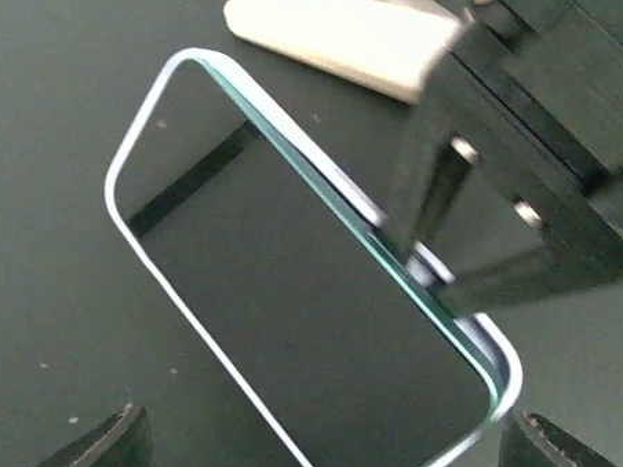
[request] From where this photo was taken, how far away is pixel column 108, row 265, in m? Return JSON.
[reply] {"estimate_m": 0.274}
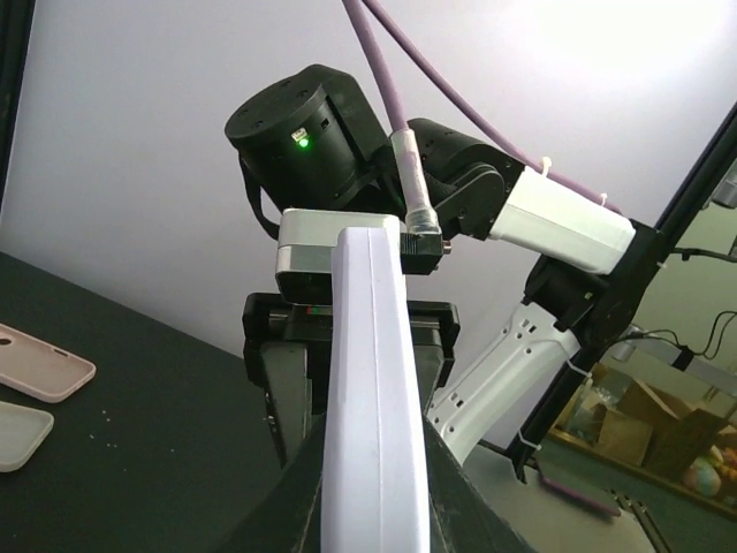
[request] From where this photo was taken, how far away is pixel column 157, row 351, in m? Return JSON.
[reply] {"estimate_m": 0.667}
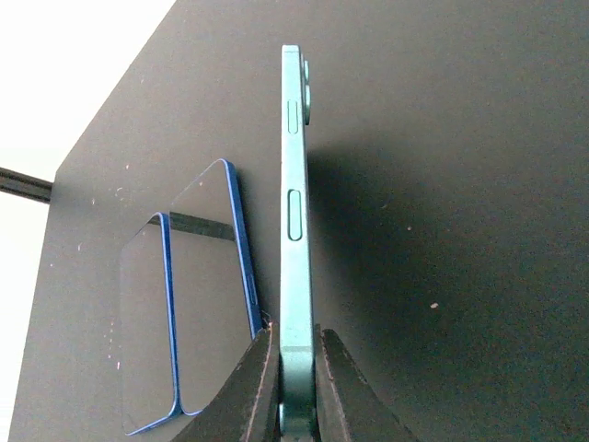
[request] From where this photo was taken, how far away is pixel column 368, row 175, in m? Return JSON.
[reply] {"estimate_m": 0.168}
